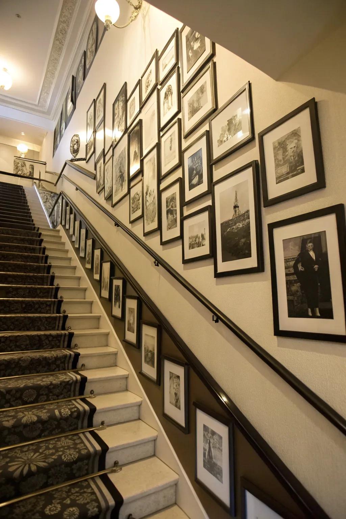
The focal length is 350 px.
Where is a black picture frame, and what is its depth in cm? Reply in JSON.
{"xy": [316, 154], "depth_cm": 152.7}
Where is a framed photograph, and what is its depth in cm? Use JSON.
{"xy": [237, 222], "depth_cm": 195.2}
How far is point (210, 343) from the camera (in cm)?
211.0
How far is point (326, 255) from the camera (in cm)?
146.1
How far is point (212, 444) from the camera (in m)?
1.962
